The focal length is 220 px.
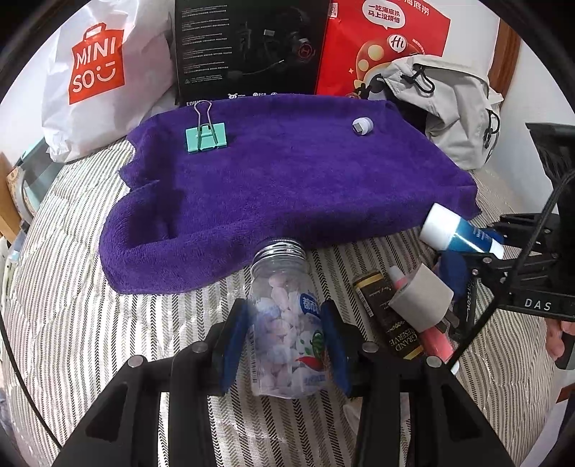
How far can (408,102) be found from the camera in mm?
253

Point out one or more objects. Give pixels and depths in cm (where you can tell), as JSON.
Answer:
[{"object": "clear plastic candy jar", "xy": [284, 323]}, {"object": "small white USB plug", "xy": [362, 126], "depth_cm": 23.6}, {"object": "Miniso bag", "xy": [97, 72]}, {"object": "striped bedding", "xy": [72, 251]}, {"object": "purple towel", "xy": [287, 179], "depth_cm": 18.1}, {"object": "teal binder clip", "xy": [206, 138], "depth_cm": 19.3}]

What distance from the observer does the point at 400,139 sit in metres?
0.247

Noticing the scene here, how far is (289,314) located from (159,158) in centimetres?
17.2

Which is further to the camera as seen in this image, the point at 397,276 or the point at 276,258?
the point at 397,276

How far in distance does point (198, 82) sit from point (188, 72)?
0.024 meters

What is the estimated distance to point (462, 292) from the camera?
105 mm

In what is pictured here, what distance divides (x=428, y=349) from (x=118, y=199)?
28.1cm

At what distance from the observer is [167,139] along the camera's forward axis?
0.617 feet

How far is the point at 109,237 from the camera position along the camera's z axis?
0.324 feet

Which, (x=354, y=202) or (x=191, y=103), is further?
(x=191, y=103)

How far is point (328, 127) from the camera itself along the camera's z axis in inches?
9.73

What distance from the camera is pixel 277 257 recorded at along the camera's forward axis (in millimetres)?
107

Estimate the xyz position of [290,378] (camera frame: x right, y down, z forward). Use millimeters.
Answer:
(2, 51, 76)

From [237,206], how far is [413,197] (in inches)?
5.15

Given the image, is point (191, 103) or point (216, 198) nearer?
point (216, 198)

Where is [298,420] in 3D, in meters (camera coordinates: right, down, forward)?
(0.007, 0.090, 0.090)

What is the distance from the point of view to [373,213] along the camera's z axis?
13.1 centimetres
